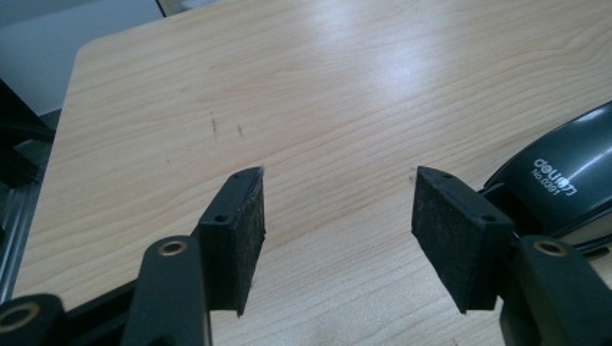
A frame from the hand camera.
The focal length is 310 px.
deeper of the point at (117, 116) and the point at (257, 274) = The point at (117, 116)
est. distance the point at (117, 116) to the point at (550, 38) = 41.5 centimeters
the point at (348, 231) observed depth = 19.0 centimeters
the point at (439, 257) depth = 8.7 centimeters
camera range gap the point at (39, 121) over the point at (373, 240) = 93.6 centimeters
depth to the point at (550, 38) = 28.3 centimeters
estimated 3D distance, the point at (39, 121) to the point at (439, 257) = 145.3 centimeters
